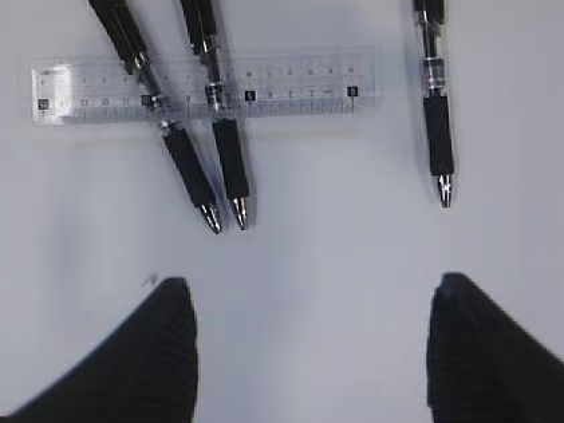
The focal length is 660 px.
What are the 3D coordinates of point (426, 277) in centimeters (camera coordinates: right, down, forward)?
(7.1, 3.3, 32.5)

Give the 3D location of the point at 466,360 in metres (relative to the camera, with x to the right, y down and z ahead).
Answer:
(0.027, 0.022, 0.097)

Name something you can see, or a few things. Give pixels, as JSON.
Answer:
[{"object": "clear ruler", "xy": [283, 85]}]

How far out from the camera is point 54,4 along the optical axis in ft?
1.09

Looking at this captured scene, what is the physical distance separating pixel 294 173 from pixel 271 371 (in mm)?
99

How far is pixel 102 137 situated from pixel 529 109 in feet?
0.70

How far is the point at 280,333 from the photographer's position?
13.11 inches

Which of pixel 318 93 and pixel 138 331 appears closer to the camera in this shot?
pixel 138 331

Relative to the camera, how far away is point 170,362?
0.10 m

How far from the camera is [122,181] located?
0.33 meters

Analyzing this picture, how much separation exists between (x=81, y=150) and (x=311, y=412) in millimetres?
174

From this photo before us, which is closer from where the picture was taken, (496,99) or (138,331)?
(138,331)

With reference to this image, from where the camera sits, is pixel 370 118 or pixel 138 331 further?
pixel 370 118

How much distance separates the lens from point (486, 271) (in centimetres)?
32.2

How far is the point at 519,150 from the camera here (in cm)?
31.7

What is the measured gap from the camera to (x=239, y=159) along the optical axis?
32.1 centimetres

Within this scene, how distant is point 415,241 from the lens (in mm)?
325

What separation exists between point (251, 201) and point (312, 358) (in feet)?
0.27
